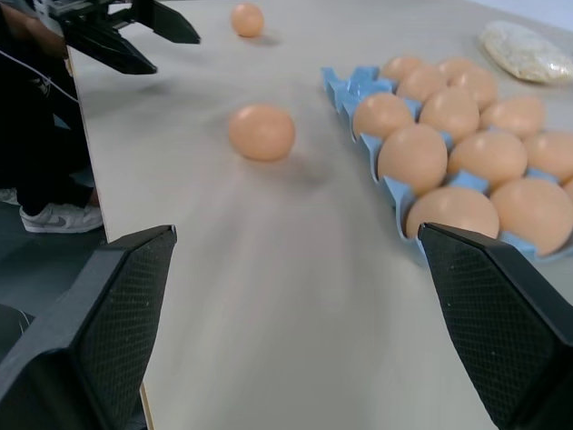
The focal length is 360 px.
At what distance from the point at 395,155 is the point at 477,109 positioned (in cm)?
9.5

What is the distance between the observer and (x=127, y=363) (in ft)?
0.23

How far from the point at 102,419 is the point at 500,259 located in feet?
0.26

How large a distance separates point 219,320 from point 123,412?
114mm

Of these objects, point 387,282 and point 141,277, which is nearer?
point 141,277

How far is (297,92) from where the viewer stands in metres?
0.39

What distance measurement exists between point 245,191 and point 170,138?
0.10 m

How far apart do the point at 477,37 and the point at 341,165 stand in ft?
1.52

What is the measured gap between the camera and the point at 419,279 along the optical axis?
0.20 metres

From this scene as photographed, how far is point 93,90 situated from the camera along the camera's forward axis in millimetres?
366

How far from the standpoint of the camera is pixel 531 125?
0.27 meters

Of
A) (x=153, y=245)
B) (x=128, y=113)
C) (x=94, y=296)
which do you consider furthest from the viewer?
(x=128, y=113)

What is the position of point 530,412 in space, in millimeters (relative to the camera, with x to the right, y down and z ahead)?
(42, 34, 62)

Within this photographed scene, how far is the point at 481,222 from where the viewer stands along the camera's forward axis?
0.20 m

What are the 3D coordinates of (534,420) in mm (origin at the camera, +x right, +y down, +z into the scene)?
(43, 36, 62)

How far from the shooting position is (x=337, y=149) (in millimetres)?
307

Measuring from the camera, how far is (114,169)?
27.1cm

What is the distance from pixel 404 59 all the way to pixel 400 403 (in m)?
0.30

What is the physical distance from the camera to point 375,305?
0.621ft

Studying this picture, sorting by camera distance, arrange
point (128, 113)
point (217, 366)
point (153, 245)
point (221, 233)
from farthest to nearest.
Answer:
point (128, 113) > point (221, 233) > point (217, 366) > point (153, 245)

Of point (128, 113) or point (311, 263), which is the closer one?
point (311, 263)

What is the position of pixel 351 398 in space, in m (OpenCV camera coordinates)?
(0.028, 0.079, 0.153)

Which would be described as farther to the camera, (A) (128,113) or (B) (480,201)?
(A) (128,113)
